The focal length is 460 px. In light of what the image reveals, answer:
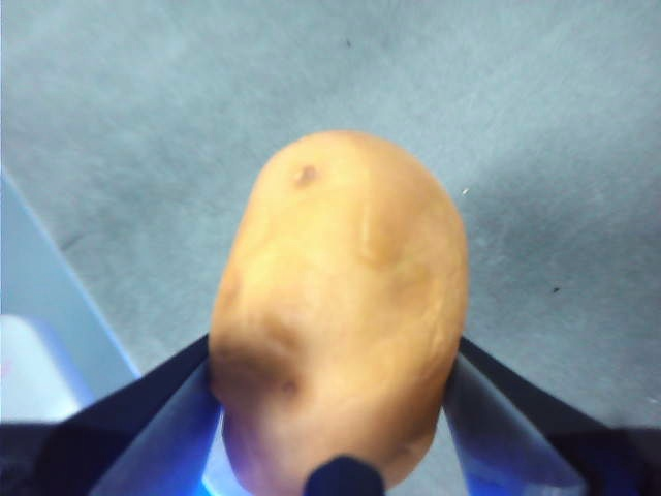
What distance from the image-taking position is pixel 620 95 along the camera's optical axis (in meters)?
0.317

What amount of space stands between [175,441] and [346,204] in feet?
0.207

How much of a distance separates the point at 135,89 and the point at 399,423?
0.345 m

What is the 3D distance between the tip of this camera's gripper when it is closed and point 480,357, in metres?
0.040

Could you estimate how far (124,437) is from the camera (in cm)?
8.1

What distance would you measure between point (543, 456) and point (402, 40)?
317 mm

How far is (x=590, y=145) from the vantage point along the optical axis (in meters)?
0.315

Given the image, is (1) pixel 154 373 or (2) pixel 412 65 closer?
(1) pixel 154 373

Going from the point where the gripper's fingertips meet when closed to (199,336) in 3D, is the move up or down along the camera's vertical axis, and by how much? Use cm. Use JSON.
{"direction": "down", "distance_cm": 3.7}

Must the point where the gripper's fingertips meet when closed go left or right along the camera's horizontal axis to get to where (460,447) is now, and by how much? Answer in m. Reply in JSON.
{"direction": "right", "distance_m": 0.030}

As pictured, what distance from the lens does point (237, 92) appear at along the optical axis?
0.346 m

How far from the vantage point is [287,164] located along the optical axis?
102 mm

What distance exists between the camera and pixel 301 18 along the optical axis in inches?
13.79

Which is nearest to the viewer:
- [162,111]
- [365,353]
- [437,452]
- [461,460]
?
[365,353]

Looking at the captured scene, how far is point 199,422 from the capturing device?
0.108 m

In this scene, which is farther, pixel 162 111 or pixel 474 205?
pixel 162 111

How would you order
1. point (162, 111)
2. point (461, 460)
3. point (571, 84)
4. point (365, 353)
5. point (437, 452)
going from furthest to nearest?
point (162, 111), point (571, 84), point (437, 452), point (461, 460), point (365, 353)

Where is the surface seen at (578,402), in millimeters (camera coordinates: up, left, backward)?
(-99, -151, -295)

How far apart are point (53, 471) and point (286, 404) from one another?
3.9cm

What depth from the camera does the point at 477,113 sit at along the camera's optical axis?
327 mm

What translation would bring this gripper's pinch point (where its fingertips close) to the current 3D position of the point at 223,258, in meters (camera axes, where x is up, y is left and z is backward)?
(0.017, 0.082, -0.196)

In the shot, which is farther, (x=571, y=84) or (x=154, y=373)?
(x=571, y=84)

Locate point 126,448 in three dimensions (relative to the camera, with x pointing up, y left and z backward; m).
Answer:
(-0.036, 0.037, -0.082)

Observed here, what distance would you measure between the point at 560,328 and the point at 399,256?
0.253 m

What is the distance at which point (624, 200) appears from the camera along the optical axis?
0.308 meters

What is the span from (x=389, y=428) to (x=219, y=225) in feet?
0.867

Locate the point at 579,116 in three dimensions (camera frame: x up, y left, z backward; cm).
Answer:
(8.9, -16.4, -31.9)
